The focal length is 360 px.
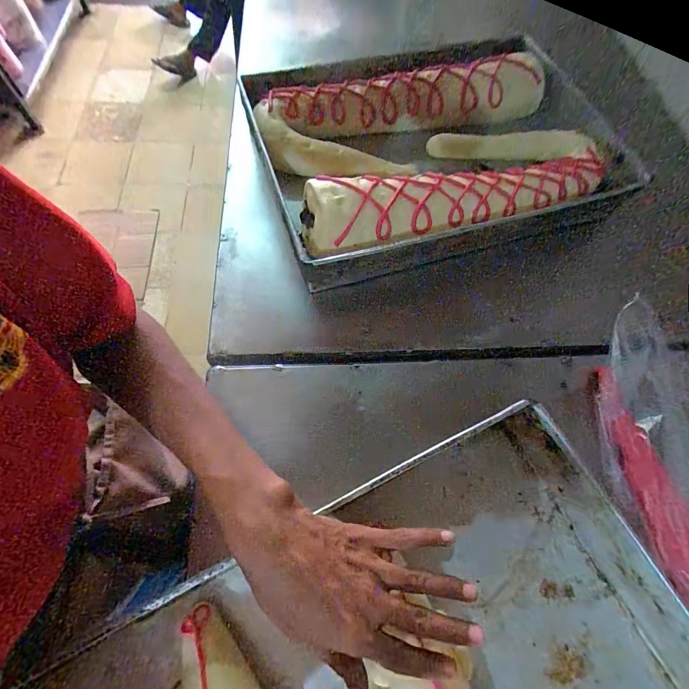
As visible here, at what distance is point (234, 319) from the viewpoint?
445mm

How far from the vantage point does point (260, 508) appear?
0.249 metres

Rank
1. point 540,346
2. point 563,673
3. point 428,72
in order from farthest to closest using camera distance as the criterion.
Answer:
point 428,72 → point 540,346 → point 563,673

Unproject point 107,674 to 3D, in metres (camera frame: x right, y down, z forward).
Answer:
(-0.195, 0.271, 0.293)

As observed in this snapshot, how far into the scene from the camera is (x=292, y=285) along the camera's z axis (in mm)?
466

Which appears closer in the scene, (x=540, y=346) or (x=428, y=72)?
(x=540, y=346)

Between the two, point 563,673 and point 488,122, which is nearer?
point 563,673

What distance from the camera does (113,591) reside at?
0.310 metres

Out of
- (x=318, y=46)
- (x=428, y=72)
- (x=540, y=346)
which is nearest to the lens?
(x=540, y=346)

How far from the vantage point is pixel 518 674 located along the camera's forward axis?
30.7cm

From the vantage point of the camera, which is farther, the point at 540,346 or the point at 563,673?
the point at 540,346

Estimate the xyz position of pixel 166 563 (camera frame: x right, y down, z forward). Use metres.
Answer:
(-0.174, 0.213, 0.348)

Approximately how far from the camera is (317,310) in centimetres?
46.8

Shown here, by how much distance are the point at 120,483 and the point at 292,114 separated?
0.545 m

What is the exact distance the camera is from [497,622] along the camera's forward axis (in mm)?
322

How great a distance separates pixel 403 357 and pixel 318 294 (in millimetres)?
136

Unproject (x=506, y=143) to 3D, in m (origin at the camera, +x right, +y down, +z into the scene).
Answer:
(0.257, -0.318, 0.565)

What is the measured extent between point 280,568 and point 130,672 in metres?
0.194

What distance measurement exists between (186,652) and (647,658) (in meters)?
0.403

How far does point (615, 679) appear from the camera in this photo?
0.314 meters

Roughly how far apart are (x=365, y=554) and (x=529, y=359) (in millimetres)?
301

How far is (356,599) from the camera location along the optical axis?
0.238 meters

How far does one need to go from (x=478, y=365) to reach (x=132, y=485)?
1.316 ft
